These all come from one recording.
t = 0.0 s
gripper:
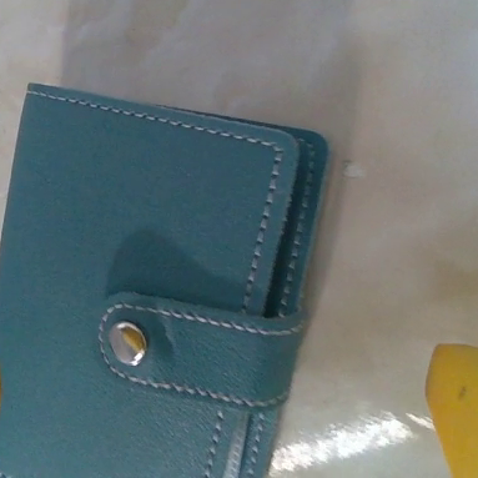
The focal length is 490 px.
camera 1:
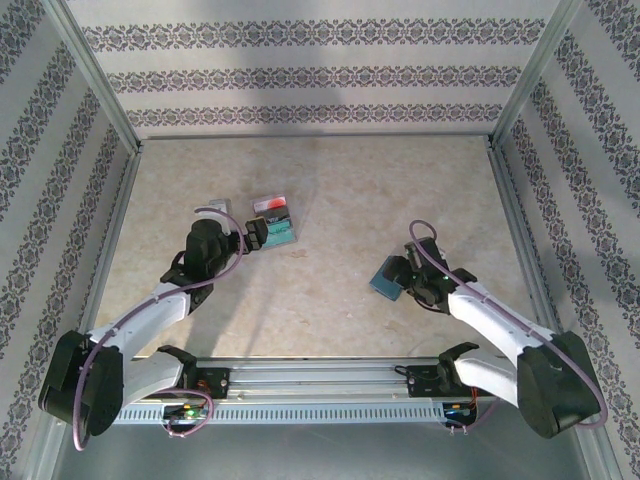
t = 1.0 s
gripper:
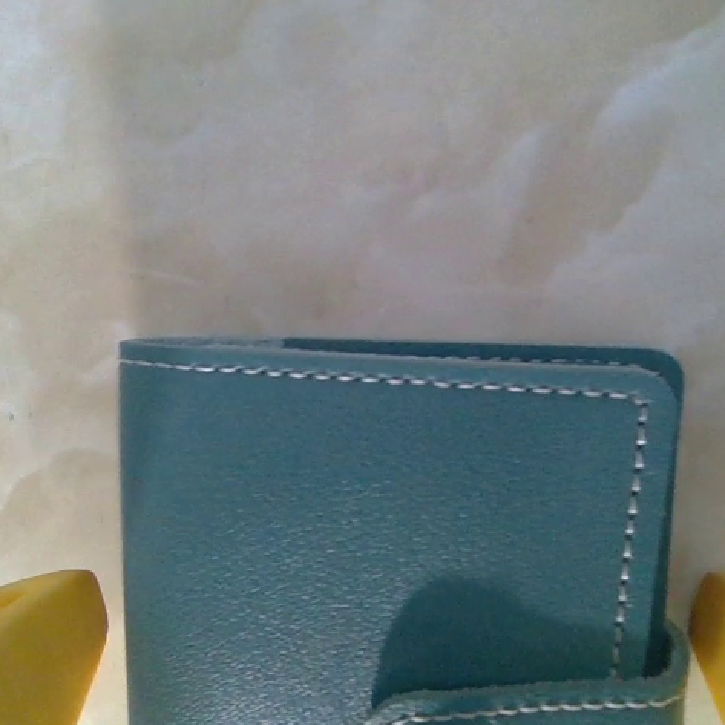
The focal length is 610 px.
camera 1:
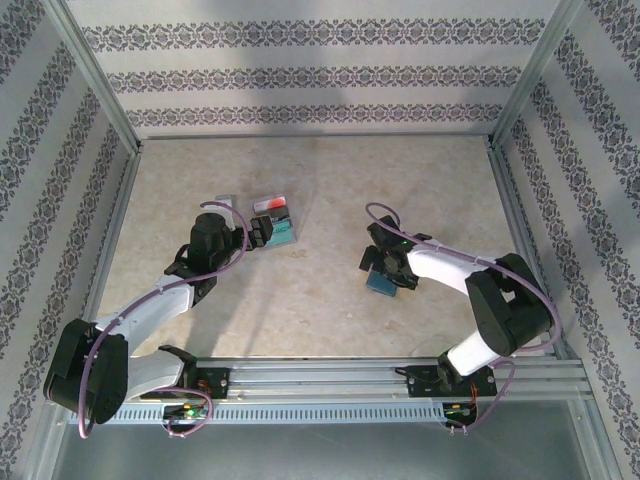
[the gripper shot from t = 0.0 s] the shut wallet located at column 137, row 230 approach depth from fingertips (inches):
1
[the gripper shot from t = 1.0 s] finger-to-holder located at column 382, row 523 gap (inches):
1
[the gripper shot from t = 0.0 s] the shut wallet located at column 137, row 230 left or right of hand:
left
